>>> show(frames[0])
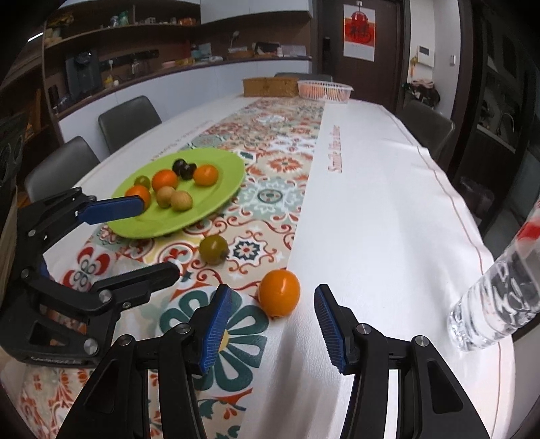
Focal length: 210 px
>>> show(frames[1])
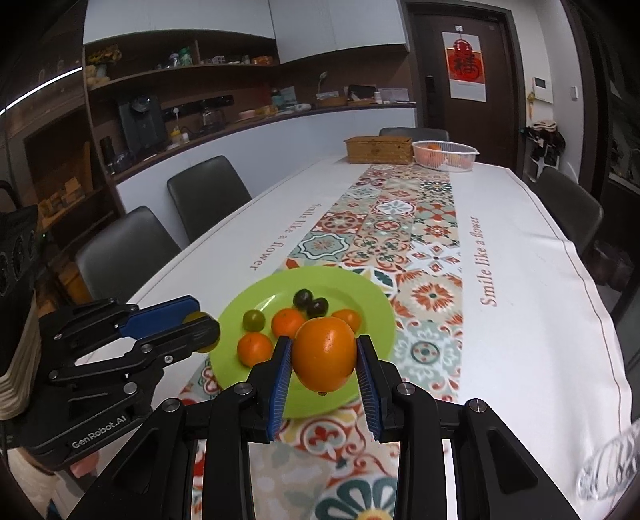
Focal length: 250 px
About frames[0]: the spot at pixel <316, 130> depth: 456 millimeters
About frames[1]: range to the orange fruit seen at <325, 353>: 103 millimeters
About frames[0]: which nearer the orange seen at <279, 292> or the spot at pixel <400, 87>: The orange seen at <279, 292>
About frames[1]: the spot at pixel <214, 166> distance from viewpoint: 1021 millimeters
